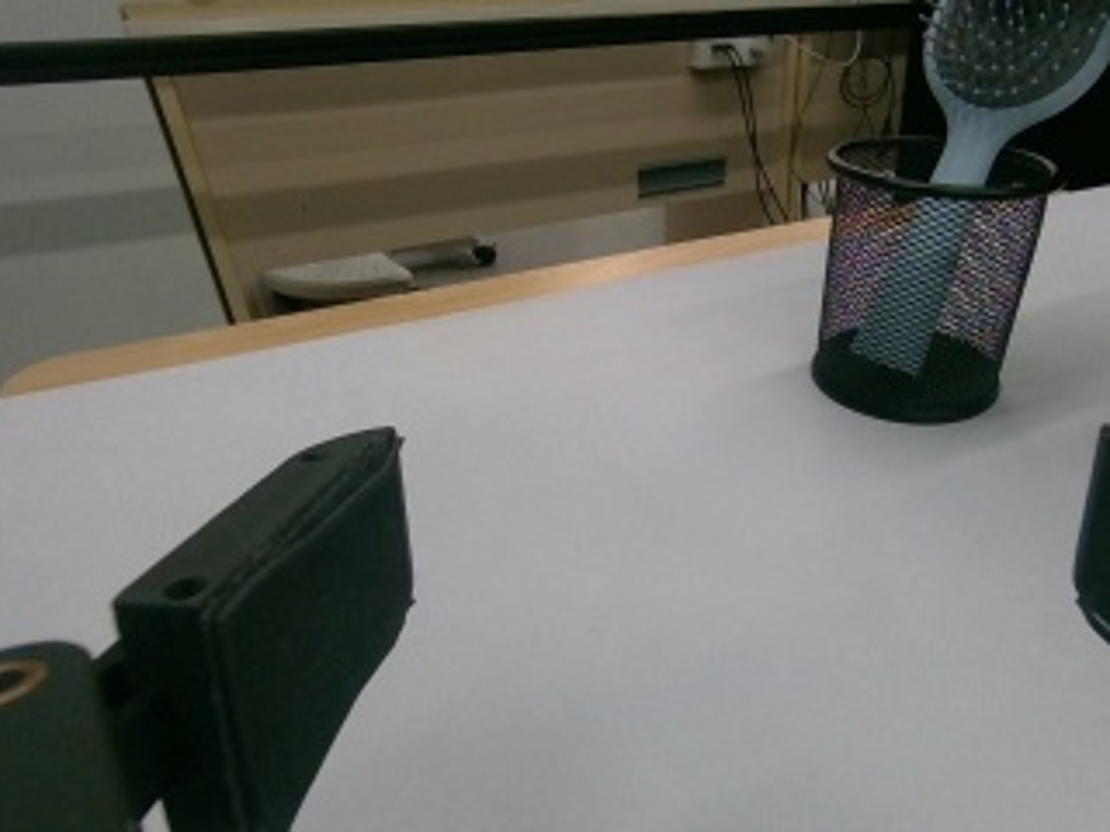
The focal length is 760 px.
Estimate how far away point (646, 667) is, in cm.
20.7
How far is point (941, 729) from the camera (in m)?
0.189
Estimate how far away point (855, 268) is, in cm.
30.2
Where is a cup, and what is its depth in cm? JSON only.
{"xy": [931, 244], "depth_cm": 27.8}
